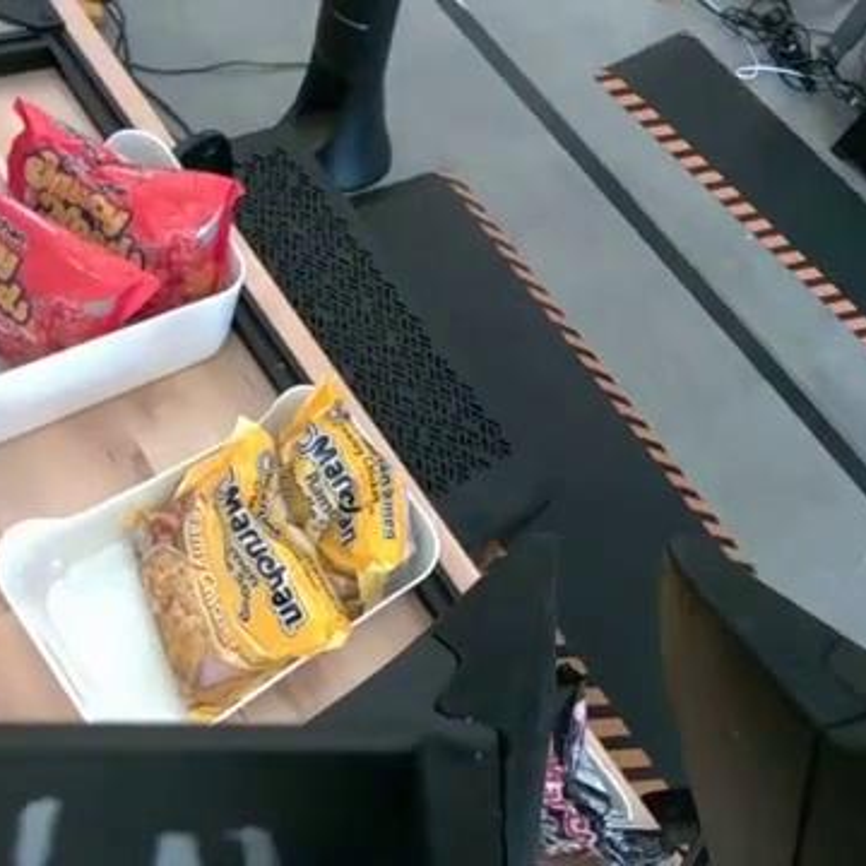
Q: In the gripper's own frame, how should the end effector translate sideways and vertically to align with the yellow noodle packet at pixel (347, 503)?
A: 0.119 m to the left, 0.134 m down
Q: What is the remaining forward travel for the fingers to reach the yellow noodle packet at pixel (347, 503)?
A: 0.300 m
